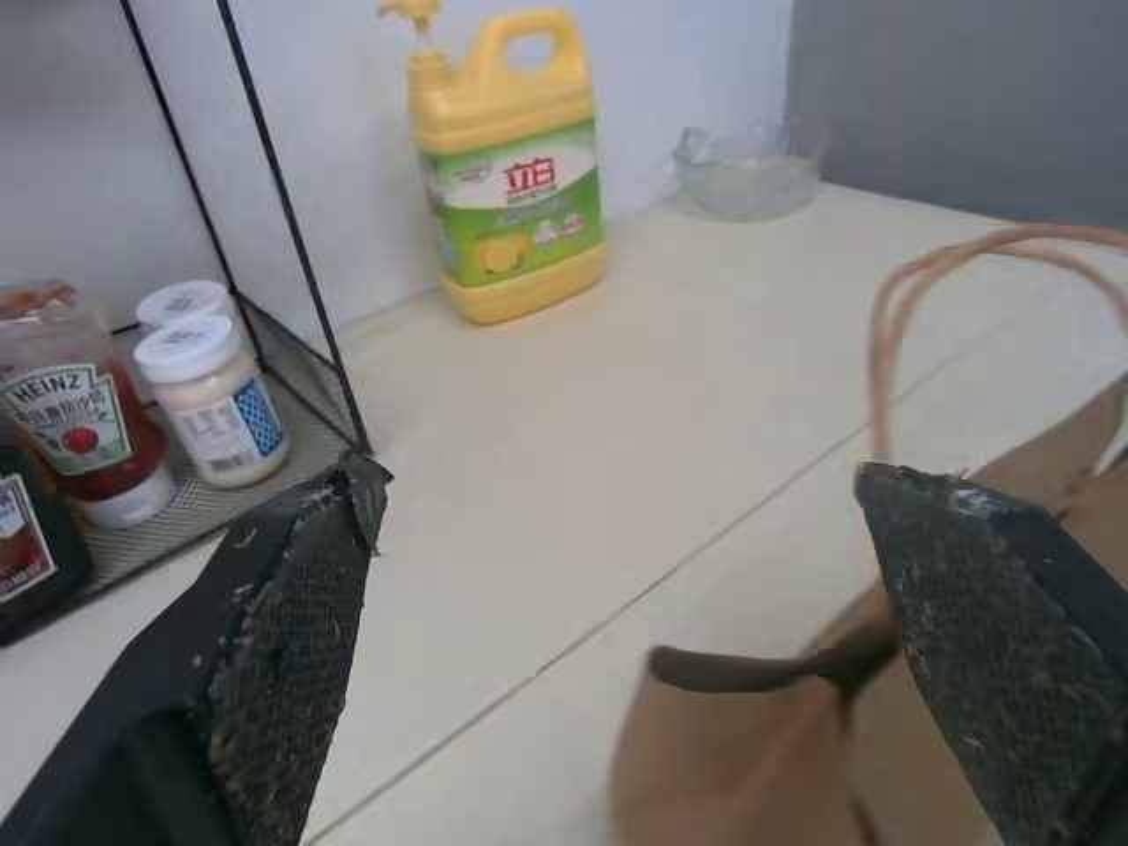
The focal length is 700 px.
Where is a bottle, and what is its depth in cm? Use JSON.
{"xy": [503, 133], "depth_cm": 52.8}
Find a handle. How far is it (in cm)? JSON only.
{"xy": [487, 69], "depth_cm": 51.2}
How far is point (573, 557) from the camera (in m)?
0.381
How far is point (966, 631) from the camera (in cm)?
7.7
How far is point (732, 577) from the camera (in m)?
0.359
